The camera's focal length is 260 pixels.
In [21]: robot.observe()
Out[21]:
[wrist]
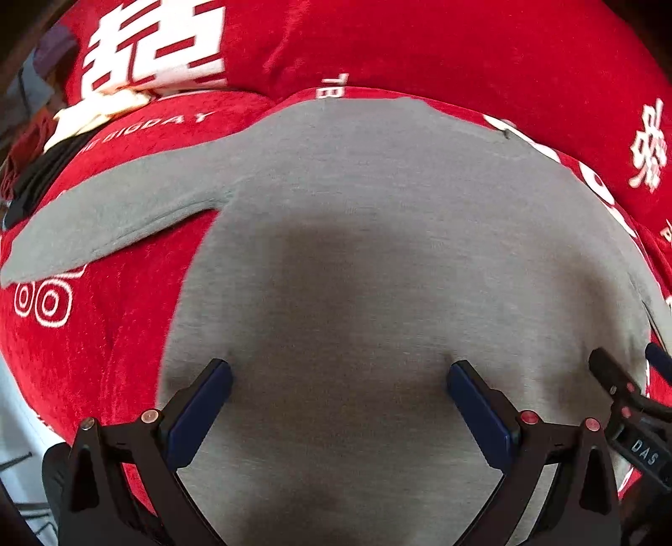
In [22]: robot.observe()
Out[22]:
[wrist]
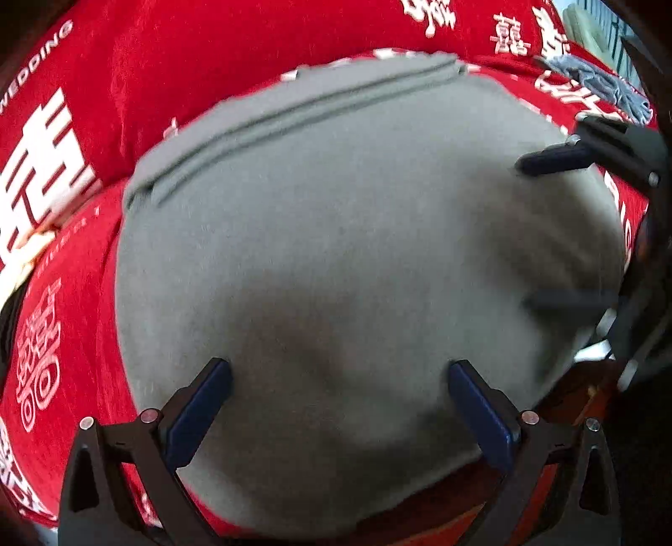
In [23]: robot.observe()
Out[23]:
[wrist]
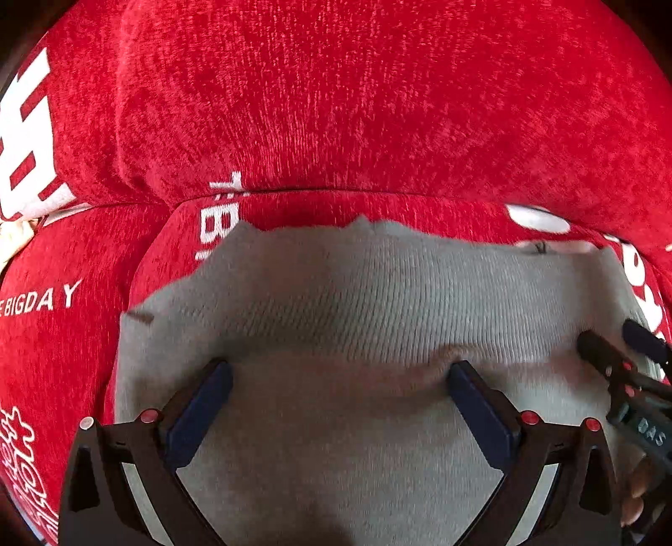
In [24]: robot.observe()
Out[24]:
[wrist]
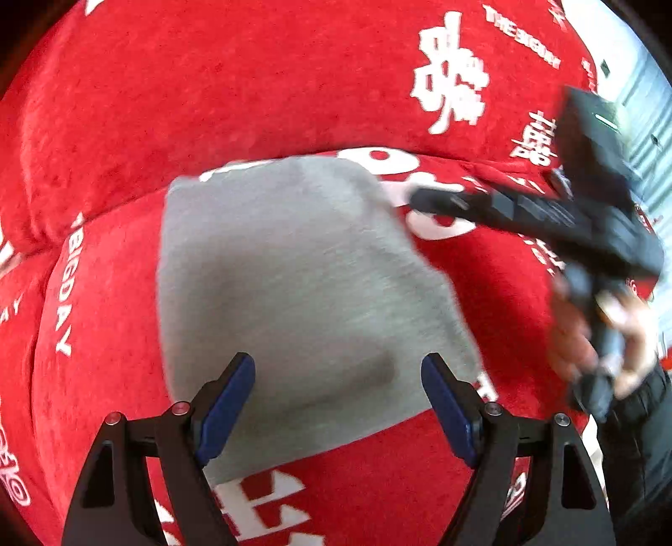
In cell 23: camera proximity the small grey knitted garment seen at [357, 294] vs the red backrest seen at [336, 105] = The red backrest
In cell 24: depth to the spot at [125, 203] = 23.2 cm
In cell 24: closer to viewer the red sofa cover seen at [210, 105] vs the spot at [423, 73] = The red sofa cover seen at [210, 105]
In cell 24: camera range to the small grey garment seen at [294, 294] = 16.9 cm
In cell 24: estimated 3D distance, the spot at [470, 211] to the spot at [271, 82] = 23.0 cm
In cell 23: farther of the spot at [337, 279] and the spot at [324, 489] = The spot at [337, 279]
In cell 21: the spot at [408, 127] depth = 20.5 cm
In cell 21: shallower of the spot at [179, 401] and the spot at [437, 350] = The spot at [179, 401]
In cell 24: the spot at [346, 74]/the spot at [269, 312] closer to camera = The spot at [269, 312]
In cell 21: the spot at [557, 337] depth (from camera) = 12.2 cm
